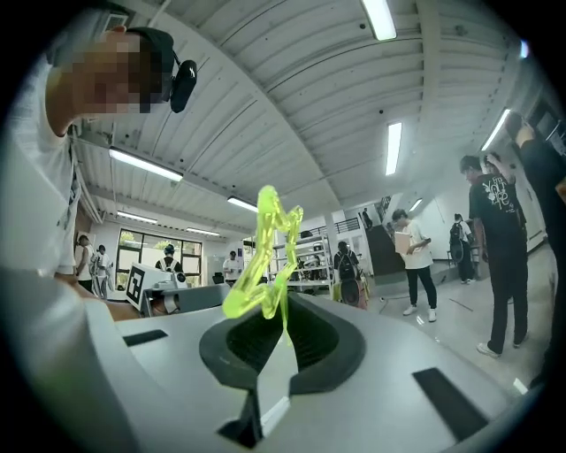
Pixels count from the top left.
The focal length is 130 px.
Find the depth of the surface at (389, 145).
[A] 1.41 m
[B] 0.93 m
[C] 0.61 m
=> [A] 1.41 m
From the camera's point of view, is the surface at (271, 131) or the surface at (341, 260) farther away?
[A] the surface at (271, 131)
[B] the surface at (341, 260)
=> [B] the surface at (341, 260)
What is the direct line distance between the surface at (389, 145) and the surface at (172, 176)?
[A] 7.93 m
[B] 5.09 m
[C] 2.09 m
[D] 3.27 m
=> [D] 3.27 m
